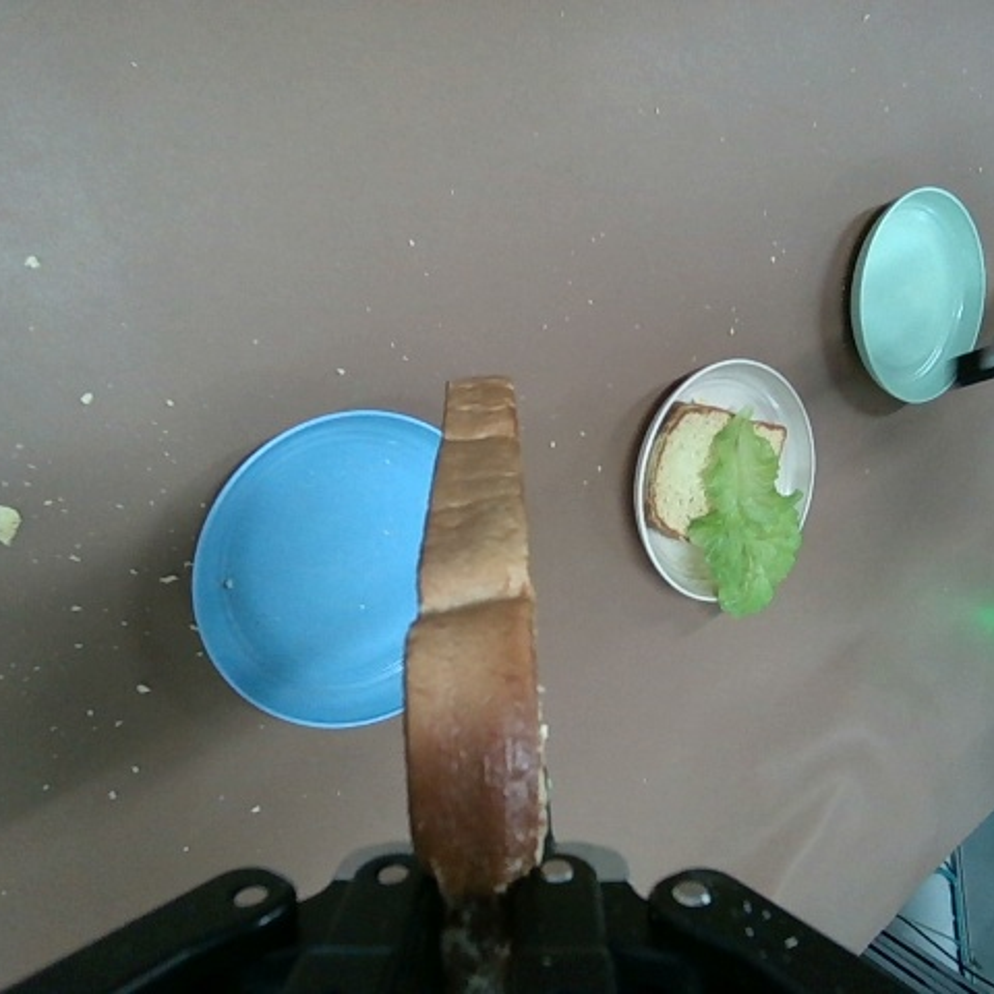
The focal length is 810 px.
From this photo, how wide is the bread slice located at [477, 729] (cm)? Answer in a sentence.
Width-wise, the bread slice located at [477, 729] comes in at 1.9 cm.
